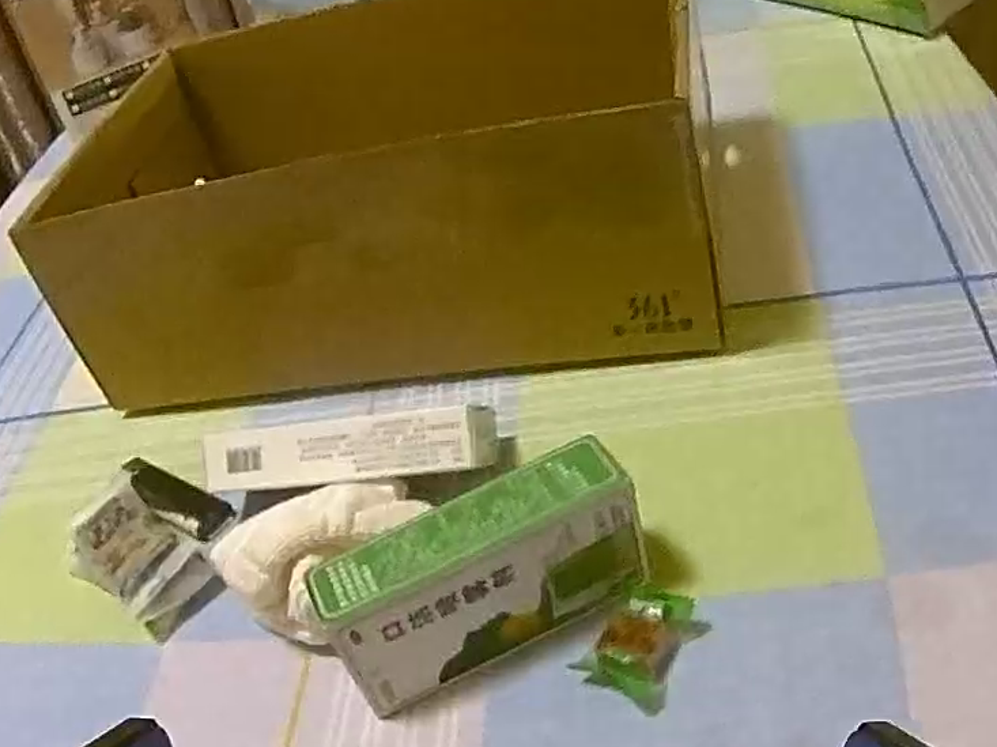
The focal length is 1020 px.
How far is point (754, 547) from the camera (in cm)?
38.3
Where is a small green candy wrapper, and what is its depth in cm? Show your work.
Position in the image: (641, 641)
Edge pixels: (614, 692), (671, 593)
Apparent size = √((671 − 614)² + (692 − 593)²) = 114 px
Real size ≈ 4.0 cm
Distance = focal length × real size ÷ apparent size = 1020 × 4.0 ÷ 114 = 35.8 cm
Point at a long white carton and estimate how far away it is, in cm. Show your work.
Position in the image: (355, 446)
Edge pixels: (205, 468), (497, 433)
Apparent size = √((497 − 205)² + (468 − 433)²) = 294 px
Real size ≈ 13.3 cm
Distance = focal length × real size ÷ apparent size = 1020 × 13.3 ÷ 294 = 46.1 cm
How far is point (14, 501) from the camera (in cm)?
52.0
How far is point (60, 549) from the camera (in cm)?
48.1
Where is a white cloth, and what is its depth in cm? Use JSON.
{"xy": [308, 546], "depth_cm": 37.2}
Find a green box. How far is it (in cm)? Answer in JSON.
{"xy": [484, 573], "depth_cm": 34.4}
